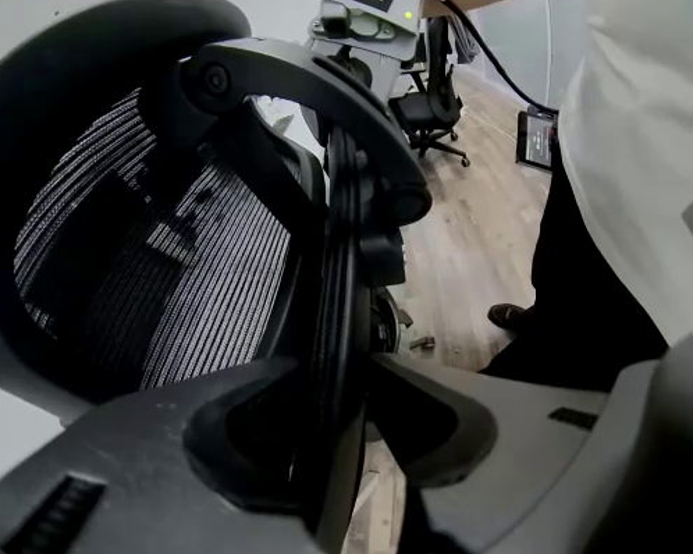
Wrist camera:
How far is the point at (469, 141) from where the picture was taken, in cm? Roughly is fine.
142
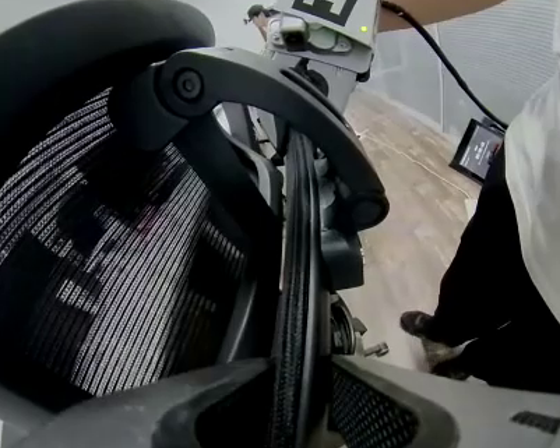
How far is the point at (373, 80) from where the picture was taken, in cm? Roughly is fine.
263
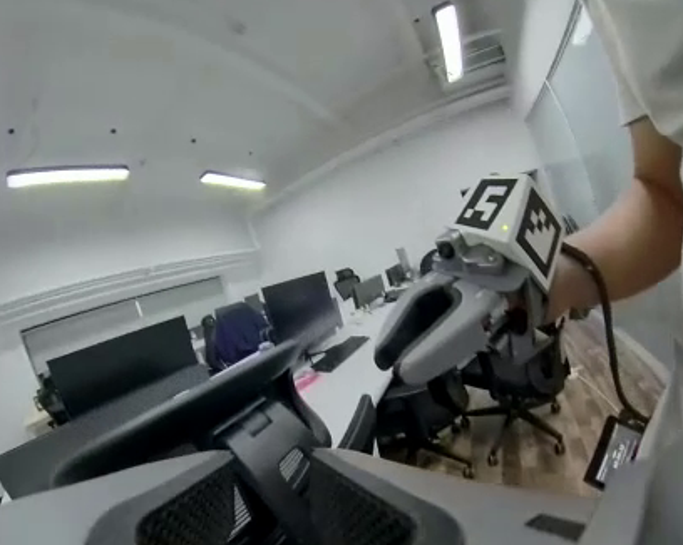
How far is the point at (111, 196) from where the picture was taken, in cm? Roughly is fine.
287
